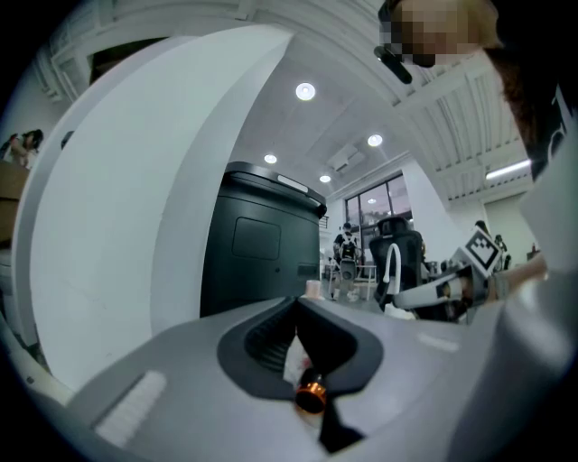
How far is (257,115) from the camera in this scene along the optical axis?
3671mm

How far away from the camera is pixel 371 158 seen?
15.544ft

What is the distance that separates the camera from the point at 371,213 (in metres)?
5.599

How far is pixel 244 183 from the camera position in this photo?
17.70 inches

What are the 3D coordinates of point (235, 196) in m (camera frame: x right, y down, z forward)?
(-0.187, -0.113, 0.425)

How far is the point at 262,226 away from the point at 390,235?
1120 millimetres

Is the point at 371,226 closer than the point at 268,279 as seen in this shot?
No

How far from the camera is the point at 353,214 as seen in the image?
6425mm

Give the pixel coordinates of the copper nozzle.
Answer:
(312, 394)

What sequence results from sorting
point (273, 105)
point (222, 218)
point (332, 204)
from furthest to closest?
point (332, 204) → point (273, 105) → point (222, 218)

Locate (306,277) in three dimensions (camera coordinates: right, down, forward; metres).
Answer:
(0.060, 0.188, 0.518)

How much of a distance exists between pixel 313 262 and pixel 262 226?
26.5 cm

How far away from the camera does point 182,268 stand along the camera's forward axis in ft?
0.500

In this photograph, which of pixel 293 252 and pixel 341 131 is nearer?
pixel 293 252

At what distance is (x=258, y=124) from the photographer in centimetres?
402.4

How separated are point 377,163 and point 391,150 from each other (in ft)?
2.723

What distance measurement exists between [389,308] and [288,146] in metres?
5.725

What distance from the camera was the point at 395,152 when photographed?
4.188 m
